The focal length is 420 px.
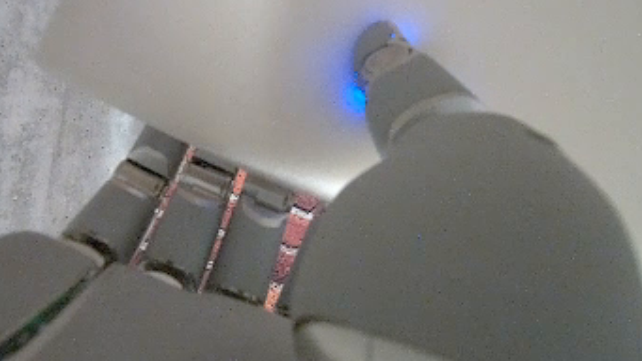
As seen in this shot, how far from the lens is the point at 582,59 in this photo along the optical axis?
5.54 inches

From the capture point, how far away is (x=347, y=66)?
5.31 inches

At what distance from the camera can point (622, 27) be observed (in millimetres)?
141

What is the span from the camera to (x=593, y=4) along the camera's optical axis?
0.140 meters

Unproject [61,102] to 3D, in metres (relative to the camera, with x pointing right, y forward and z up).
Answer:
(-0.416, 0.624, 0.115)

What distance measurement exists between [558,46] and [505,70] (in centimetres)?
1.7

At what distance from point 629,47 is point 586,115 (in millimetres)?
22

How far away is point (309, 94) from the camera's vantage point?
134mm

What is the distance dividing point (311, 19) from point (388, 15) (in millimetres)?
24

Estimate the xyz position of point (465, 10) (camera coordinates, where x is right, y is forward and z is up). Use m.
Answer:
(0.043, 0.137, 0.048)

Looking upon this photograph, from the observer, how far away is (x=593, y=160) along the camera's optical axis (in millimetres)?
142

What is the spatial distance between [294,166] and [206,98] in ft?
0.115

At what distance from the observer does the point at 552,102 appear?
0.461 ft

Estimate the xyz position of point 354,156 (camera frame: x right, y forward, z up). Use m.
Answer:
(0.010, 0.136, 0.007)

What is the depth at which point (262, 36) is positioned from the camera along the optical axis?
0.132 m

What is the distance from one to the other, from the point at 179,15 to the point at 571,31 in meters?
0.121

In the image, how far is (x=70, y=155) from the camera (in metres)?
0.670
